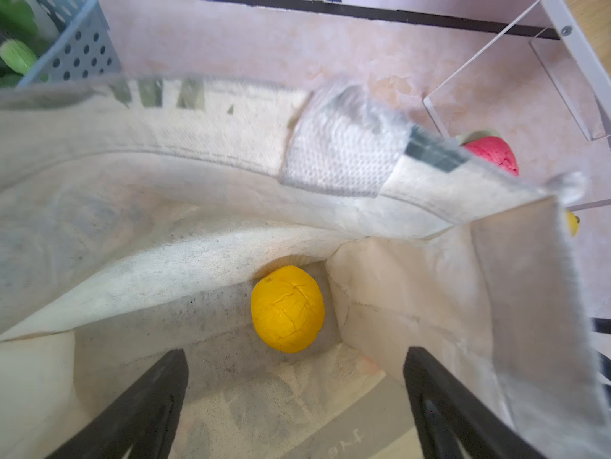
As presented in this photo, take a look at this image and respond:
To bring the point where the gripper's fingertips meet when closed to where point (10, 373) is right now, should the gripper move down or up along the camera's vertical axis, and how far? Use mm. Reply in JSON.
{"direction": "down", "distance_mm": 40}

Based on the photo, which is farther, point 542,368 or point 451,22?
point 451,22

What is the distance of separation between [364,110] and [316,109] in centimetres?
1.5

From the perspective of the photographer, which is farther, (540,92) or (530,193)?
(540,92)

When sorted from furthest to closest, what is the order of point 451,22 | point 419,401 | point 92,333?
point 451,22, point 92,333, point 419,401

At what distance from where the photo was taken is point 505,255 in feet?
0.302

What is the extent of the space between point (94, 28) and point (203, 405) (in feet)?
1.115

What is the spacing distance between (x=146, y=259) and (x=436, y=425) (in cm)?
19.3

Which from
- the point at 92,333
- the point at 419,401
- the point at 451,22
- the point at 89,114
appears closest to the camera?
the point at 89,114

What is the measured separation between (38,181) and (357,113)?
4.18 inches

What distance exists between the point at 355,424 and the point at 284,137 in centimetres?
20.9

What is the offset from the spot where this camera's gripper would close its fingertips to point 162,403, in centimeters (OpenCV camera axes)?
(-4.0, 0.4, -1.6)

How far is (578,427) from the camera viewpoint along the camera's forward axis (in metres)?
0.081

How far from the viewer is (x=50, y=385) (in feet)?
0.608

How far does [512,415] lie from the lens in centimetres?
9.9

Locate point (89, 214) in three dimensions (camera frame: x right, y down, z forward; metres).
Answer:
(-0.089, -0.006, 0.101)

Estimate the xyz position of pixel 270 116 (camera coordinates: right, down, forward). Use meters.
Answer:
(-0.011, -0.035, 0.082)

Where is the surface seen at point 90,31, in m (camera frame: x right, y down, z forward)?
(-0.191, -0.164, 0.210)

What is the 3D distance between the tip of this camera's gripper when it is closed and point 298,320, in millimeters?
135

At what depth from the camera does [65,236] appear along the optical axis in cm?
9.7

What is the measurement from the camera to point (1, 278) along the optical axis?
8.5 centimetres

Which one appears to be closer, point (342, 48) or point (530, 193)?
point (530, 193)

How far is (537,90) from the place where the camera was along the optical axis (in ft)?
1.507

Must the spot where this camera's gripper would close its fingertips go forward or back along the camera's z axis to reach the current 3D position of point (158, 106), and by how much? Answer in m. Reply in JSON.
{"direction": "back", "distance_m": 0.021}

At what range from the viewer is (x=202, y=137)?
8.6 cm

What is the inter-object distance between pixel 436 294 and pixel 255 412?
0.664 ft

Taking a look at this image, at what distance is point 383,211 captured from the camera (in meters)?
0.109
